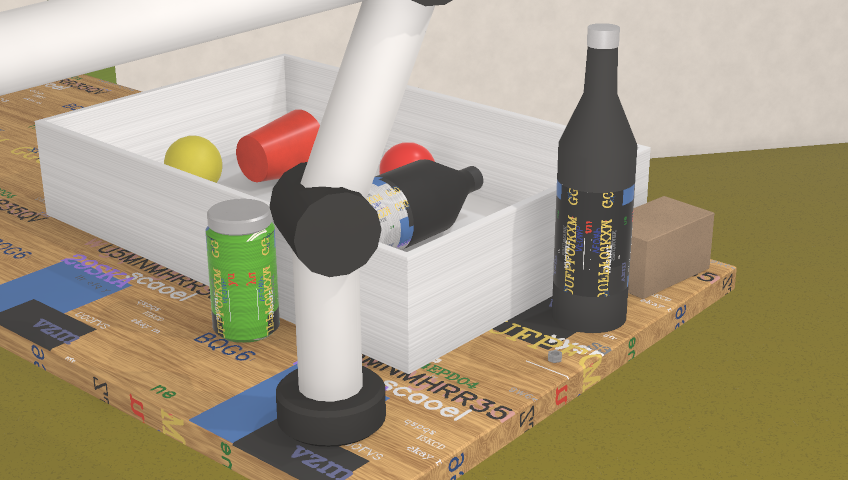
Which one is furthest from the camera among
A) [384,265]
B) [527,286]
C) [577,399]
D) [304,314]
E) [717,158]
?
[717,158]

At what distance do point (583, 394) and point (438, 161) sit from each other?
1.279m

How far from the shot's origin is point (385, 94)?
1023 mm

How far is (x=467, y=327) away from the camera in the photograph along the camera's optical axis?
4.196ft

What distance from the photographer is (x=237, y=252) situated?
48.86 inches

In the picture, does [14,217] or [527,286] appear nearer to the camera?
[527,286]

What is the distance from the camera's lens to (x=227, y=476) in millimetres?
2543

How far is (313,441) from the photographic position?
1107 millimetres

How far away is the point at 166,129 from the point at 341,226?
714 millimetres

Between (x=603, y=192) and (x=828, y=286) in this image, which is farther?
(x=828, y=286)

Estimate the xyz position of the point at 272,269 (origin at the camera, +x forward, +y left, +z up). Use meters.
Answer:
(1.271, 0.147, -0.029)

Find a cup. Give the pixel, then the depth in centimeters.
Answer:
(277, 146), 162.9 centimeters

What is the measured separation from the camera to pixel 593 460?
8.494 ft

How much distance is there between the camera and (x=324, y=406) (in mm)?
1105

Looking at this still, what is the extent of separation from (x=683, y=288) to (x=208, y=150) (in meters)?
0.609

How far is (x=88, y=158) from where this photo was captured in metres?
1.492

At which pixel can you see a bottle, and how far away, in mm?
(595, 198), 1245 mm

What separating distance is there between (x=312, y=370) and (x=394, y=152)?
0.539 metres

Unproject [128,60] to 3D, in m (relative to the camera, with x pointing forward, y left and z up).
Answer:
(0.946, 0.214, 0.130)
